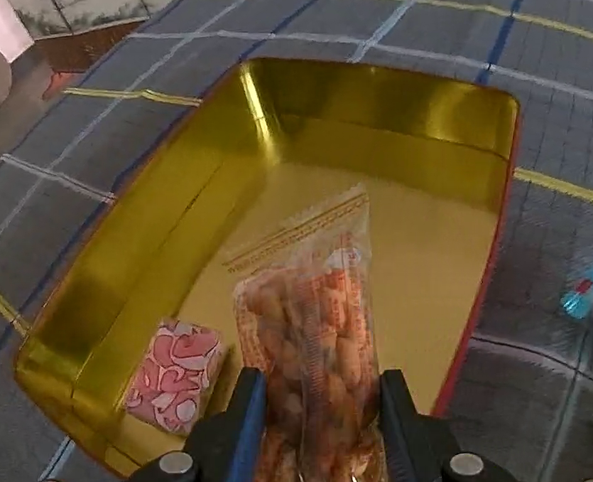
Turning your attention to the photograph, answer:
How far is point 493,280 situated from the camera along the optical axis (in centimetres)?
19.3

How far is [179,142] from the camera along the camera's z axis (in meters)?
0.239

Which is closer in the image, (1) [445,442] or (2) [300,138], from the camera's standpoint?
(1) [445,442]

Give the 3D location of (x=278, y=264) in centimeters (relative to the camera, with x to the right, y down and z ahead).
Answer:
(-0.5, 0.7, 13.3)

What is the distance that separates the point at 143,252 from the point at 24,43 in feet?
10.149

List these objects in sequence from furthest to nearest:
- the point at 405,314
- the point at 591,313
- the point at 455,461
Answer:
the point at 405,314
the point at 591,313
the point at 455,461

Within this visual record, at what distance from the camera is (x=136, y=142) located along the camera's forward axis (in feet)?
1.077

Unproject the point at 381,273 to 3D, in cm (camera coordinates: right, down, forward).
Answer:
(4.1, 1.6, 21.2)

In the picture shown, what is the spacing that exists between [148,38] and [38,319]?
1.322 feet

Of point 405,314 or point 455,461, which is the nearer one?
point 455,461

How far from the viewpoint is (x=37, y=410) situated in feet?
0.672

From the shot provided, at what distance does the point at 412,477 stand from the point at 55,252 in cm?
28.5

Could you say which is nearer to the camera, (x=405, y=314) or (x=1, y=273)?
(x=405, y=314)

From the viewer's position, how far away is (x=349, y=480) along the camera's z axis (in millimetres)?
104

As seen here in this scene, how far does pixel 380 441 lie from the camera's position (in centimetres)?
10.5

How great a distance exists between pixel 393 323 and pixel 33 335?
170mm

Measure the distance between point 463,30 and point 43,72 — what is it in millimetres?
2745

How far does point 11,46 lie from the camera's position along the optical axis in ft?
7.468

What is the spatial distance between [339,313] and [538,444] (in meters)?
0.109

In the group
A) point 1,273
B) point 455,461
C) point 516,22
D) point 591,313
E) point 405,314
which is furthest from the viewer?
point 516,22

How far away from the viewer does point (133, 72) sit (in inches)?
16.34

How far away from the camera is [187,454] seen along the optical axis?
7.6cm

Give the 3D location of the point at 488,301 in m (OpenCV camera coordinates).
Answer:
(0.089, 0.028, 0.187)
